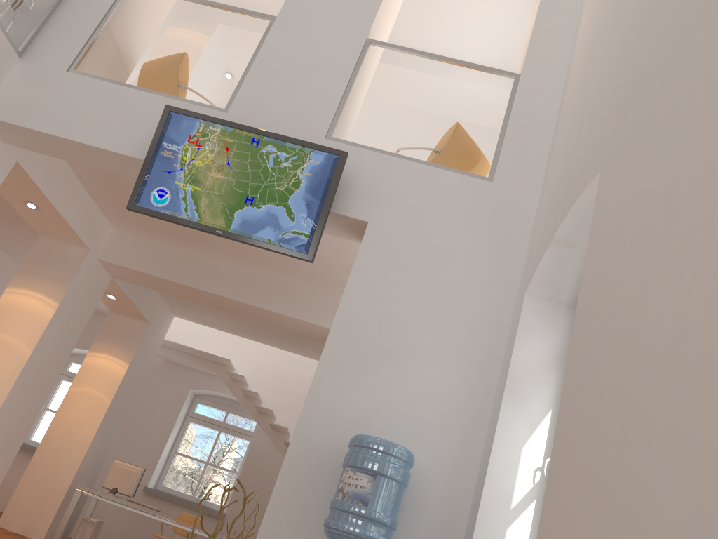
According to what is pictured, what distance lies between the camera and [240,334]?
9389 mm

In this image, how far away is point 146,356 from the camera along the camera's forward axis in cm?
902

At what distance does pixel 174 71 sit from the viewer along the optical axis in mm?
5046

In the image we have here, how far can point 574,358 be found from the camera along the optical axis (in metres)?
2.21

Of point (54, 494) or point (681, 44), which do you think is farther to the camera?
point (54, 494)

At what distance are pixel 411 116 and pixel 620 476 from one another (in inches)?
149

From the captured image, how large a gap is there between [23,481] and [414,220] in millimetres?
6544

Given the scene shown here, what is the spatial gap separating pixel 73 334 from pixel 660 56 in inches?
259

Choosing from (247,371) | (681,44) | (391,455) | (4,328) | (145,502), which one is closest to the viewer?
(681,44)

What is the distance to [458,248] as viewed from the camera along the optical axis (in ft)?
14.2

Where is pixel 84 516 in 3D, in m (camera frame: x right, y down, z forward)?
(-3.47, 3.12, 7.85)

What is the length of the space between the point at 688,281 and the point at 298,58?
4.26 metres

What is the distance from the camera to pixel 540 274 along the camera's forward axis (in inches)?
145

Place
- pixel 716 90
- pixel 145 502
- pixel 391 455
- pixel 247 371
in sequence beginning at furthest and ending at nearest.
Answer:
pixel 247 371 → pixel 145 502 → pixel 391 455 → pixel 716 90

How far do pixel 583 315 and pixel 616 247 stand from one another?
0.99 ft

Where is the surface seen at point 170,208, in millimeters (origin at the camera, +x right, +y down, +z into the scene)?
(-1325, -430, 4361)

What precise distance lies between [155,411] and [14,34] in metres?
6.76

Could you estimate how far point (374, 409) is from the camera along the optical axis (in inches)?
151

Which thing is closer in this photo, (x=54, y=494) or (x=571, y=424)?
(x=571, y=424)

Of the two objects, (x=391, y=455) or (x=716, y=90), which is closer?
(x=716, y=90)

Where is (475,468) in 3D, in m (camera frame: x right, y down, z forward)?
(0.69, 1.18, 3.68)

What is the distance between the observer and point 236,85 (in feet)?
16.3

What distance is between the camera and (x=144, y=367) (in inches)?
357
